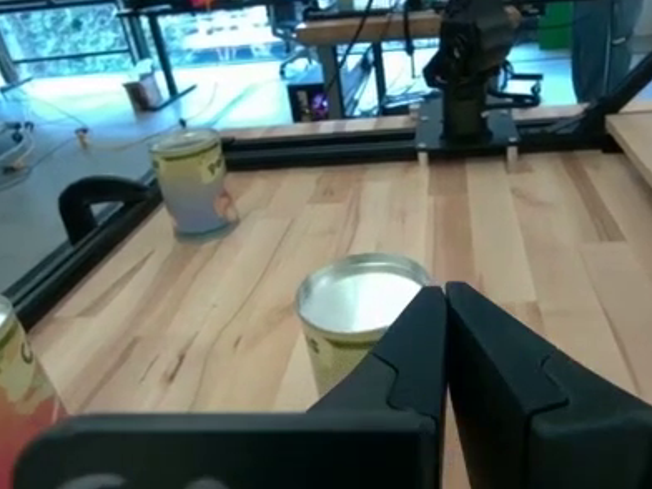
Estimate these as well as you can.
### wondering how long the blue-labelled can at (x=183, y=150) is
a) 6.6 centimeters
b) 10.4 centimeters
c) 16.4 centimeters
b

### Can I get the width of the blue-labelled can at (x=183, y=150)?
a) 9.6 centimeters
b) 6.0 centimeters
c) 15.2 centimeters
b

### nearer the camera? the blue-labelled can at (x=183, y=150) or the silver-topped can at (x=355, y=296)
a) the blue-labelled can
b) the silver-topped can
b

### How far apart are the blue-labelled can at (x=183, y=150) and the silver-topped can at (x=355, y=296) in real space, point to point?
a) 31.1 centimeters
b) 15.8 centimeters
a

